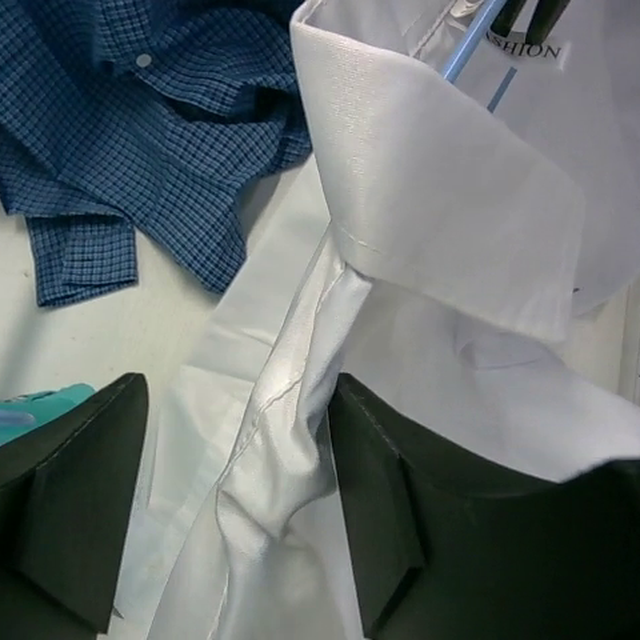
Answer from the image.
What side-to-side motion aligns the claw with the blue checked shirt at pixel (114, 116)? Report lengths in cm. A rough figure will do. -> 13 left
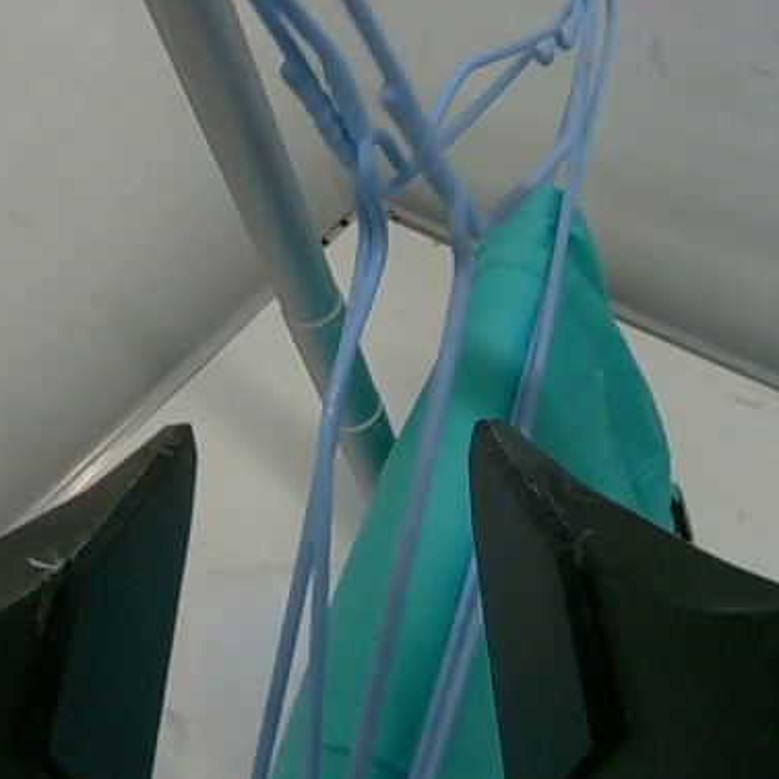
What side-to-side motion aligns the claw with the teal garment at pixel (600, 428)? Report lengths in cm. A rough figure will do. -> 11 right
